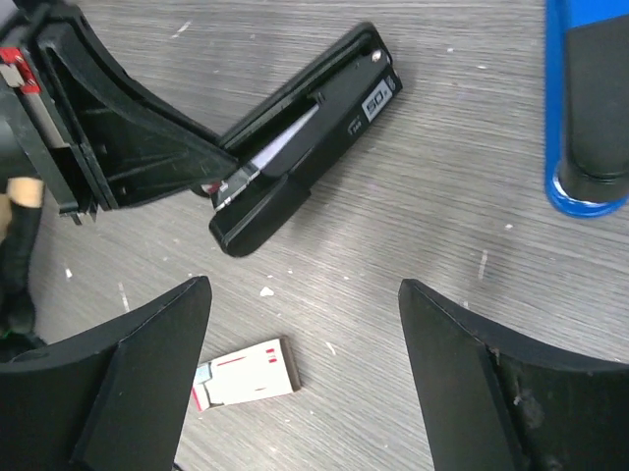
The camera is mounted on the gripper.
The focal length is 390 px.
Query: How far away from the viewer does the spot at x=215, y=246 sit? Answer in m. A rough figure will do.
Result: 0.32
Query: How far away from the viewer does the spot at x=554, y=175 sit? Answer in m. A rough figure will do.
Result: 0.19
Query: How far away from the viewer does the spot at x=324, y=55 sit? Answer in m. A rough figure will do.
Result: 0.22
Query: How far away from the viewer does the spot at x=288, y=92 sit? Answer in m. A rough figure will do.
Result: 0.23
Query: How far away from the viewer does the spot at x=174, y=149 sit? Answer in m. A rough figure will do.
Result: 0.23
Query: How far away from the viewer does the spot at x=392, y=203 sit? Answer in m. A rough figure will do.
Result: 0.24
